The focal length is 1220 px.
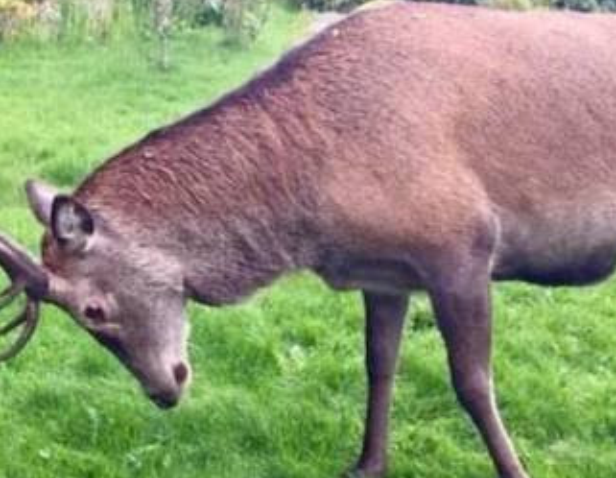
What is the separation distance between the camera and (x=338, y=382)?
4.32m

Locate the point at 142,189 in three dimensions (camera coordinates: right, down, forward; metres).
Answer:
(-0.42, -0.13, 3.12)

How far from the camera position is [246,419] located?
3.93 metres

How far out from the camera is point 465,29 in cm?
347

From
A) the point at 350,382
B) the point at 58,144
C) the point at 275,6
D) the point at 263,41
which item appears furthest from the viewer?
the point at 275,6

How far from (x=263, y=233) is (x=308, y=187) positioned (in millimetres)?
167

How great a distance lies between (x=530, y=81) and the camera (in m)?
3.44

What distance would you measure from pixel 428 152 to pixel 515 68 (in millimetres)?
432

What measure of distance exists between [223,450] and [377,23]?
1364 mm

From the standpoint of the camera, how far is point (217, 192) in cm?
316

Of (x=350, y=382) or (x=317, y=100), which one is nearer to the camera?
(x=317, y=100)

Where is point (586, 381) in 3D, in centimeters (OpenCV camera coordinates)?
(97, 50, 439)

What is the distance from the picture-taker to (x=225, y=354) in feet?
14.6

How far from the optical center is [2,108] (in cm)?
791

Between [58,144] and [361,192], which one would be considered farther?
[58,144]

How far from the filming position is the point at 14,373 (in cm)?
413

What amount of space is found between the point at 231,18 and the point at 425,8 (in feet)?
24.5

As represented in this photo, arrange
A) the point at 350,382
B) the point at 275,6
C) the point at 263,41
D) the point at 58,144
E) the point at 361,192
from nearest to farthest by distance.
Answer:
the point at 361,192 → the point at 350,382 → the point at 58,144 → the point at 263,41 → the point at 275,6

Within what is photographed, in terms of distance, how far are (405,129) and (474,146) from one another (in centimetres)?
21

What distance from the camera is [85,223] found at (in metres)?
2.95

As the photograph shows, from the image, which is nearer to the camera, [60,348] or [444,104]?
[444,104]

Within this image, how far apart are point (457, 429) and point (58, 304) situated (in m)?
1.58

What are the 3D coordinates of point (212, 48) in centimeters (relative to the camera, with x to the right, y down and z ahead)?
(-82, -163, 1041)
